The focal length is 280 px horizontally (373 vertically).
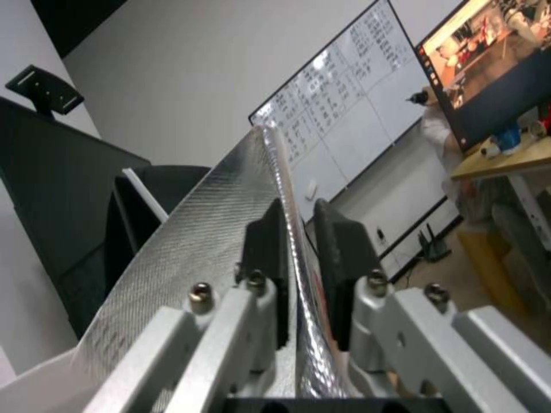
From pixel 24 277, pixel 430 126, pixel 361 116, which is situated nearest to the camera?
pixel 24 277

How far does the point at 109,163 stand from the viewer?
1.092 meters

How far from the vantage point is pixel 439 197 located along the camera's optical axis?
2.770m

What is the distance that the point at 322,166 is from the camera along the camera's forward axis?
7.913 ft

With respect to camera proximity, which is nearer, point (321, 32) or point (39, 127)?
point (39, 127)

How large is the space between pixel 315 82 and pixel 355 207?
3.239 feet

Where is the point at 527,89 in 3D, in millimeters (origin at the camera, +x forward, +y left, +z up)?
(884, -795, 285)

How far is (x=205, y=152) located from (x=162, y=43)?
2.834ft

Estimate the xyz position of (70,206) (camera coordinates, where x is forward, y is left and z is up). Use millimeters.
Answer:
(775, 582, 2)

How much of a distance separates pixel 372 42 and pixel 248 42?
1108 mm

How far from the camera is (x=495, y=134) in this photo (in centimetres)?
100.4

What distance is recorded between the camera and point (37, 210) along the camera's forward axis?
2.171ft

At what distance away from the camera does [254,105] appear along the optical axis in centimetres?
258.4

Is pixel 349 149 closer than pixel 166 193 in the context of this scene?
No

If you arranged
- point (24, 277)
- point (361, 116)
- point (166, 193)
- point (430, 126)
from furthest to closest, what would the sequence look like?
point (361, 116) → point (430, 126) → point (166, 193) → point (24, 277)

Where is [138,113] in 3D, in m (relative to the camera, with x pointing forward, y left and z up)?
(2.593, 1.309, 0.664)

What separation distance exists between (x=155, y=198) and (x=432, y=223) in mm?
2580

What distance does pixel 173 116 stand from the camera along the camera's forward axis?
259.2cm

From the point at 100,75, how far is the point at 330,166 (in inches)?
88.00

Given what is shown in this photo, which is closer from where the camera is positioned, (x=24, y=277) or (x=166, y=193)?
(x=24, y=277)

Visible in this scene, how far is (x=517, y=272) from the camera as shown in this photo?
172.8 centimetres

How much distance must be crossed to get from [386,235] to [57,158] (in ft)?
8.607

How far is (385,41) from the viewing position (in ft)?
7.856
